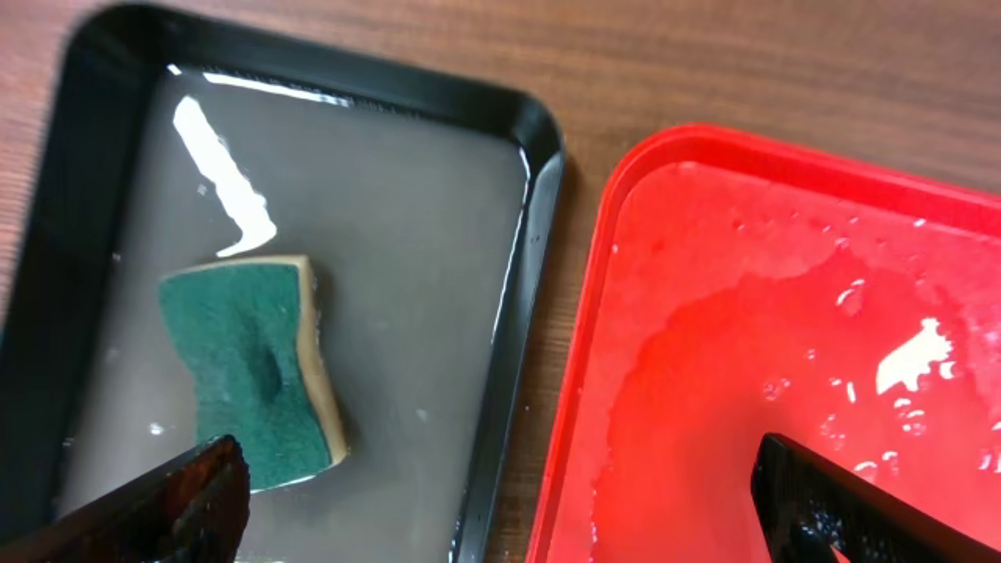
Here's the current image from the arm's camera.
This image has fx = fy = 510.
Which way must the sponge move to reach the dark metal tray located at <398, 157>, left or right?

Right

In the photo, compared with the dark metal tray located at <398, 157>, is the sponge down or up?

Down

